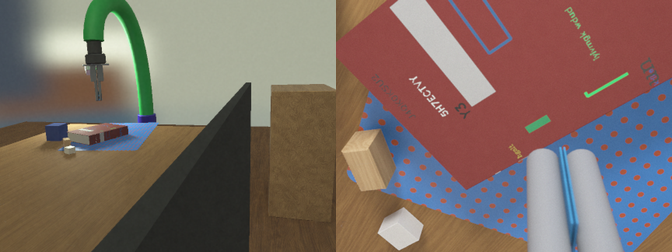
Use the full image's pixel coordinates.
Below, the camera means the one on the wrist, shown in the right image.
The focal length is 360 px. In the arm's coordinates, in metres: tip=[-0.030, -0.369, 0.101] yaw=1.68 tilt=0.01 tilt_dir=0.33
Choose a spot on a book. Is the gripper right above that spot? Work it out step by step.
Book: pixel (516, 68)
Going straight down, the gripper lands at: (544, 55)
Error right in the image ~ -0.017 m
Error up in the image ~ -0.007 m
Image right, in the arm's axes = (cos(yaw), sin(yaw)) = (cos(1.68), sin(1.68)) = (-0.109, 0.994)
Image up, in the arm's axes = (-sin(yaw), cos(yaw)) = (-0.994, -0.109)
Move = error right * image right + error up * image up = -0.017 * (-0.109, 0.994) + (-0.007) * (-0.994, -0.109) = (0.009, -0.016) m
New position = tip + move = (-0.030, -0.369) + (0.009, -0.016) = (-0.021, -0.385) m
Length of the move = sqrt(0.009**2 + (-0.016)**2) = 0.018 m
Lined up (within 0.02 m)? 0.018 < 0.02, so yes
